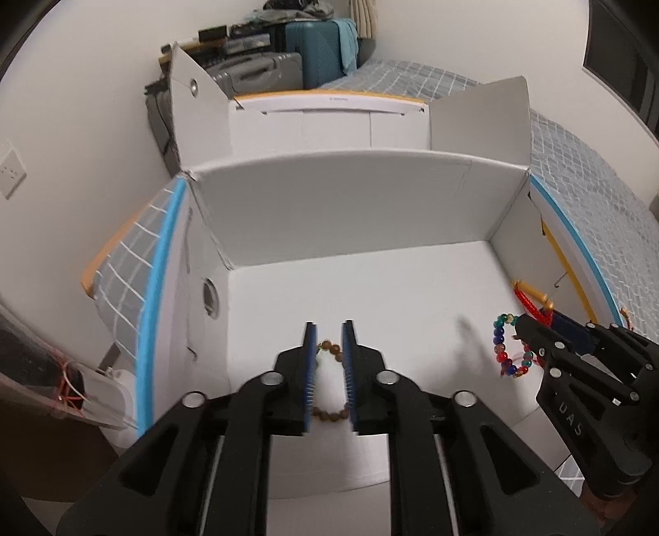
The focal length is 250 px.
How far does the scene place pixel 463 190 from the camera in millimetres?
214

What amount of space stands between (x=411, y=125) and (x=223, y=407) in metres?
0.463

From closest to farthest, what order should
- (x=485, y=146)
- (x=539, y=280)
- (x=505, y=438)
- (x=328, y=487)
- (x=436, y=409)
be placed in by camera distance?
(x=505, y=438) → (x=436, y=409) → (x=328, y=487) → (x=539, y=280) → (x=485, y=146)

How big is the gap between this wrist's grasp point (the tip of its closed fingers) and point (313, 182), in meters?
0.117

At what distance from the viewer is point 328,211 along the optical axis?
213 mm

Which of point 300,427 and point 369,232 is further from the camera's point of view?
point 369,232

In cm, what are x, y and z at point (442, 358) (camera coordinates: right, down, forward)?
(10.5, 8.0, 20.6)

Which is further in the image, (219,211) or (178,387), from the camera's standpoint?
(219,211)

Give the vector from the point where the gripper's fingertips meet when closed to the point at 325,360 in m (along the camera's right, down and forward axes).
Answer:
(-0.001, 0.041, 0.074)

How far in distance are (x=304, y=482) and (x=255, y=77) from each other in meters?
0.784

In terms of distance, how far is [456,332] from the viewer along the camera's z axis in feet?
0.722

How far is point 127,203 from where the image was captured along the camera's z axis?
569 mm

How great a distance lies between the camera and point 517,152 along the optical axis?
0.206 metres

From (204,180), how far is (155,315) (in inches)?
4.23

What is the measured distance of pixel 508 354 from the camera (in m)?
0.203

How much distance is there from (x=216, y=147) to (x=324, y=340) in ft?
0.781

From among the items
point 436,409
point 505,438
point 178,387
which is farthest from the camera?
point 178,387

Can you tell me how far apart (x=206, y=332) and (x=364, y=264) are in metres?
0.165

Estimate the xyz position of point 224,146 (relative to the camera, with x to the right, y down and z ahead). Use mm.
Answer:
(-140, -170, 295)

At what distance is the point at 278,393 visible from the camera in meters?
0.071

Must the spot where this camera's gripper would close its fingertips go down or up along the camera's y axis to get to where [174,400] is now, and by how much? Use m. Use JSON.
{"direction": "down", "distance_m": 0.030}

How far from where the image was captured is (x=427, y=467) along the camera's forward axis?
1.57 inches

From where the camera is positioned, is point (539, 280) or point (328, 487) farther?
point (539, 280)

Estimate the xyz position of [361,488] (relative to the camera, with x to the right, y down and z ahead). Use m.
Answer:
(0.027, 0.170, 0.143)

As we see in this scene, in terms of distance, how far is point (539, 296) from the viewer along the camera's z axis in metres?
0.142

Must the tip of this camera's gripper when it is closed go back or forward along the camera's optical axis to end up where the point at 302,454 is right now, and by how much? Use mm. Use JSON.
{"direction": "forward", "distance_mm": 30}

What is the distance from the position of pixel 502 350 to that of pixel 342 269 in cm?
18.6
